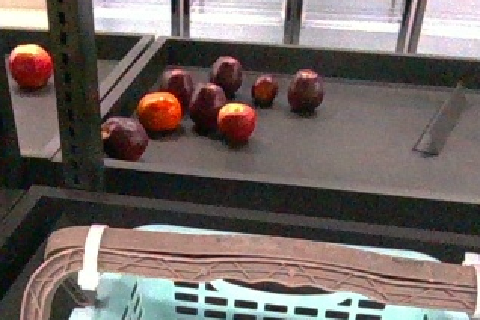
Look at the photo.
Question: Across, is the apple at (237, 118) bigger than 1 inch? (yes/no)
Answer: Yes.

